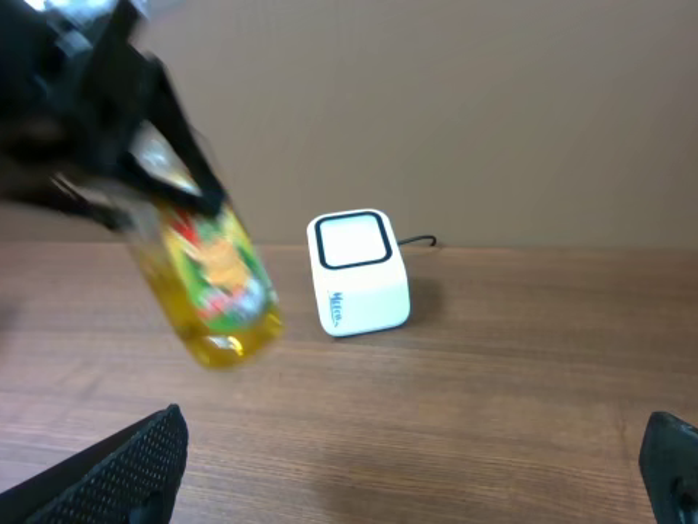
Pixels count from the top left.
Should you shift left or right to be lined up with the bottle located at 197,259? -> left
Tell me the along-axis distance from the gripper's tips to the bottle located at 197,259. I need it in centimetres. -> 13.4
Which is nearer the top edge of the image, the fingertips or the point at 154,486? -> the fingertips
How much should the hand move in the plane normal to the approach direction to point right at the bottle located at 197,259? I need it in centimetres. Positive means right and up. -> -10.6, -2.3
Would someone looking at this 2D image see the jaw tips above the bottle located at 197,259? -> no
